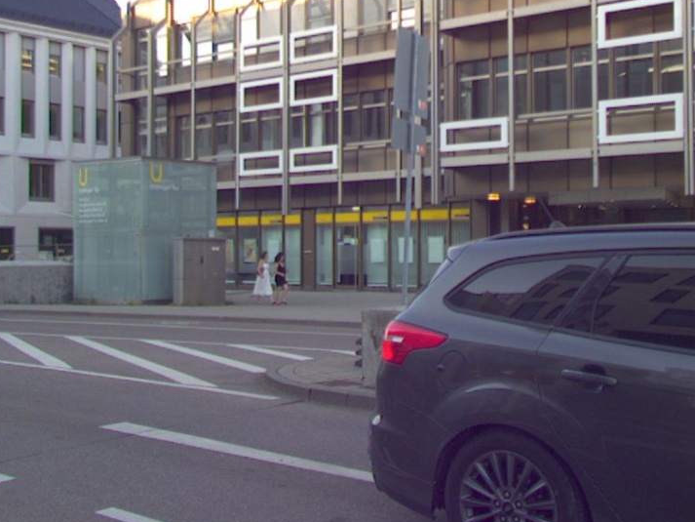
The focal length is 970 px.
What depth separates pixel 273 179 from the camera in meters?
37.4

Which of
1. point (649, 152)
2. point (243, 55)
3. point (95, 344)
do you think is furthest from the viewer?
point (243, 55)

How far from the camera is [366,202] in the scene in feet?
114

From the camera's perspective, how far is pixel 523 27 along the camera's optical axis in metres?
28.2

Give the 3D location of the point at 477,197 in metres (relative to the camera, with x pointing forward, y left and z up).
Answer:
(29.25, -3.88, 1.86)

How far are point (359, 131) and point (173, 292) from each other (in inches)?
698

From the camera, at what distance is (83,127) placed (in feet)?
172

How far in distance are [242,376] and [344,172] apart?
25.1m

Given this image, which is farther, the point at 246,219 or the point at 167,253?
the point at 246,219

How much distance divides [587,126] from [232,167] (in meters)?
16.3

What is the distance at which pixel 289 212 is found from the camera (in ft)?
118

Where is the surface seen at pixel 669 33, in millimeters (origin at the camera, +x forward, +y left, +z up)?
(24601, -8151, 5618)

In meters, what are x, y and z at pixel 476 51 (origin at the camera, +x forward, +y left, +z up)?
(29.17, -3.87, 6.16)

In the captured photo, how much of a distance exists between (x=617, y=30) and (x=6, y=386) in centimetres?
2124

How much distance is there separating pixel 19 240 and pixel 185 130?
13.3 meters

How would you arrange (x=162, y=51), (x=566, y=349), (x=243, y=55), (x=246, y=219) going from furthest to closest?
(x=162, y=51) > (x=246, y=219) > (x=243, y=55) > (x=566, y=349)

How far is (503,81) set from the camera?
32054mm

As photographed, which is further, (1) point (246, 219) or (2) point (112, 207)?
(1) point (246, 219)

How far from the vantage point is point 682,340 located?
3513 mm

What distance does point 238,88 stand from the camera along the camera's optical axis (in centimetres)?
3719

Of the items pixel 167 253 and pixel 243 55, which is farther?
pixel 243 55

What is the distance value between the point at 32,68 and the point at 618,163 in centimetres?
3451

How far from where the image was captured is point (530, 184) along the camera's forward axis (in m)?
28.2
